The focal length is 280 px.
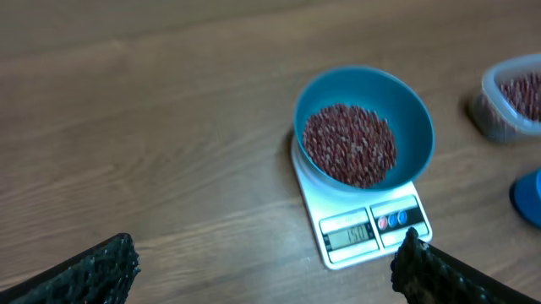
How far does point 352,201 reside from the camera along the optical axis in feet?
1.21

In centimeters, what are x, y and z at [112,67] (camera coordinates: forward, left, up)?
(46.8, 27.3, 14.6)

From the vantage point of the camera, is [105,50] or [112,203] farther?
[105,50]

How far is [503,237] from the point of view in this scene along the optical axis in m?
0.38

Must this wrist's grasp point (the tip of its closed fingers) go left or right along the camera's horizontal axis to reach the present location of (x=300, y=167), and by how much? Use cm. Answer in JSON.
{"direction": "right", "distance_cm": 4.0}

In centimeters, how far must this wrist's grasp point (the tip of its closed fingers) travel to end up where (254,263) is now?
27.9

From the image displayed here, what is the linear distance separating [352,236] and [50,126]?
0.47 metres

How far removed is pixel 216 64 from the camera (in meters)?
0.48

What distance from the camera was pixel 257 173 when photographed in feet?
1.32

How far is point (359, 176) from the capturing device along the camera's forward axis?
35.2 centimetres

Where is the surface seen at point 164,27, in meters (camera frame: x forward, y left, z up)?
(0.507, 0.200, 0.234)

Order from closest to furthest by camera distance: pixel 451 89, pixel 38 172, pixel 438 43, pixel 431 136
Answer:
pixel 431 136
pixel 38 172
pixel 451 89
pixel 438 43

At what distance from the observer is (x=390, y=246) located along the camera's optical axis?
1.159 ft

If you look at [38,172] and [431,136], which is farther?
[38,172]

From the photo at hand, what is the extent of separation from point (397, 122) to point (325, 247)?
194 millimetres

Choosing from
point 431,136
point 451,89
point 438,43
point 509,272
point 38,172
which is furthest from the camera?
point 438,43

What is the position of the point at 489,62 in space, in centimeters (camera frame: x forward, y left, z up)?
(51.0, -40.8, 17.1)

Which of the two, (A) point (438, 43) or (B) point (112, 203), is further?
(A) point (438, 43)

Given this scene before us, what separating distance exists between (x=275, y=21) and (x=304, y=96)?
10.31 inches

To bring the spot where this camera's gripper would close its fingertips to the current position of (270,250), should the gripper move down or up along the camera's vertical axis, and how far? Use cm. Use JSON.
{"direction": "down", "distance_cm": 9.4}

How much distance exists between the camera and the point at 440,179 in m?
0.41

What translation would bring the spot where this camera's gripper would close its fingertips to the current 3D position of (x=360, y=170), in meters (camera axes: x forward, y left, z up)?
(0.258, -0.115, 0.012)

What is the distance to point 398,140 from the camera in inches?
14.67

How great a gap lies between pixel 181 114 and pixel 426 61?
1.470ft

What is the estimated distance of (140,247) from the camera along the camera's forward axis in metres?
0.35

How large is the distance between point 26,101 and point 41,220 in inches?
8.12

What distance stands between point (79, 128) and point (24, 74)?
0.505ft
